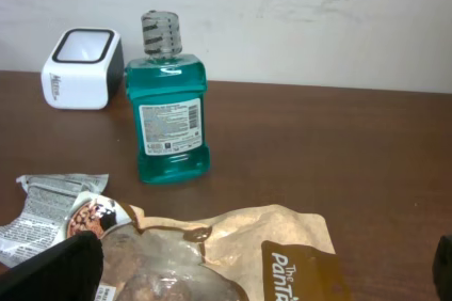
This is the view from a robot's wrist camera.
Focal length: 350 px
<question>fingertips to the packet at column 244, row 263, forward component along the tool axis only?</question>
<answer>Approx. 11.3 centimetres</answer>
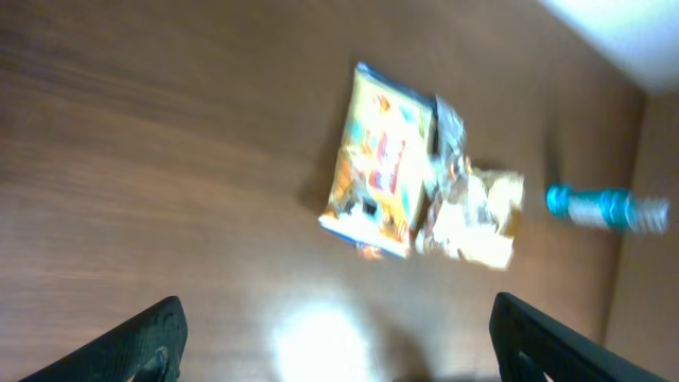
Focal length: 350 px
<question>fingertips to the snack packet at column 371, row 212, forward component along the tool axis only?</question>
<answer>Approx. 30.3 centimetres</answer>
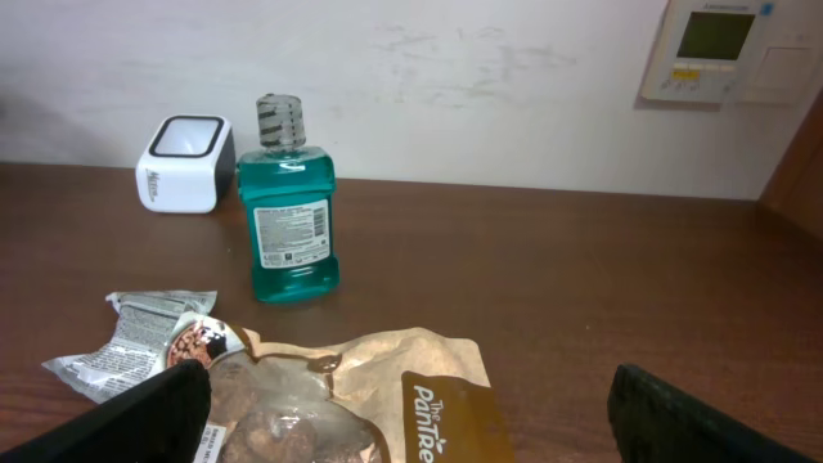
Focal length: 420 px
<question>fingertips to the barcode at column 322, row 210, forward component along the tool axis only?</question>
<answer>Approx. 24.9 centimetres</answer>
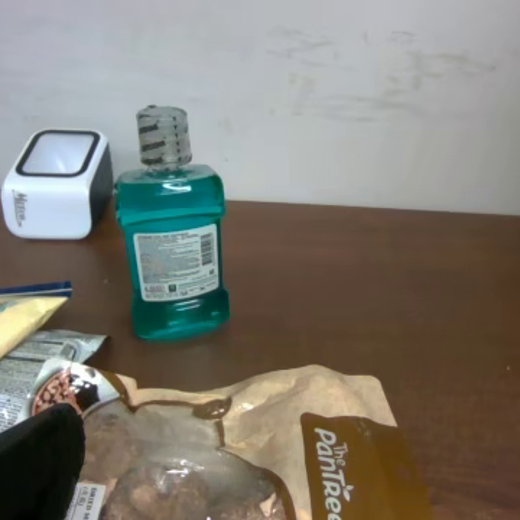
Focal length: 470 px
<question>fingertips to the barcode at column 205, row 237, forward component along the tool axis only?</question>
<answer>Approx. 24.6 centimetres</answer>
